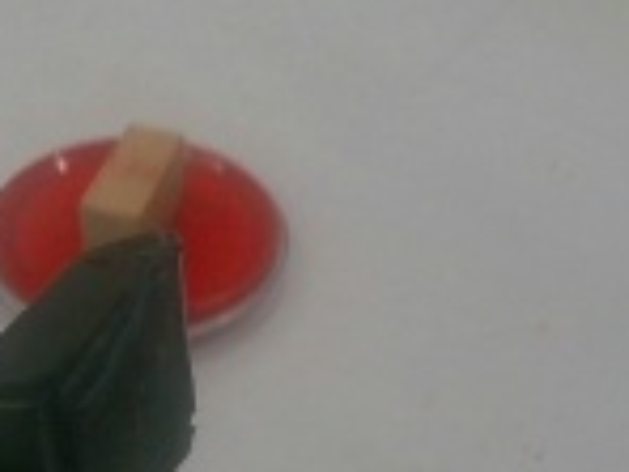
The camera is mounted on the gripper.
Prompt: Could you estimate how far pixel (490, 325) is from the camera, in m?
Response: 0.26

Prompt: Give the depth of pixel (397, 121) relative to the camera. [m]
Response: 0.33

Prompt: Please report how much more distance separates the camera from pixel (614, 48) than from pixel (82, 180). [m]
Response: 0.13

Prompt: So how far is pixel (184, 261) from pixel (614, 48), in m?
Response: 0.24

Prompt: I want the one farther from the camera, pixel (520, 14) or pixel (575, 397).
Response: pixel (520, 14)

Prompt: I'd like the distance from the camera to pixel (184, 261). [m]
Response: 0.24

